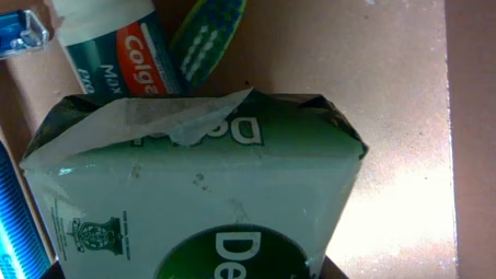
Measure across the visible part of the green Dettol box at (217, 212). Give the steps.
Actual size ≈ 5.0 cm
Edges: (39, 212), (341, 212)
Size in the image = 341 − 39 = 302 px
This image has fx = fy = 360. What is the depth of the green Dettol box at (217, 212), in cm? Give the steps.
Distance from the camera = focal length × actual size / size in the image = 360 × 5.0 / 302 = 6.0 cm
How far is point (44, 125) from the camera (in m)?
0.064
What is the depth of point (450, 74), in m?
0.095
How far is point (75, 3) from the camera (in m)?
0.068
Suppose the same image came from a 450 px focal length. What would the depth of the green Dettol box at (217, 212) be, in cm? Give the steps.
Distance from the camera = focal length × actual size / size in the image = 450 × 5.0 / 302 = 7.5 cm
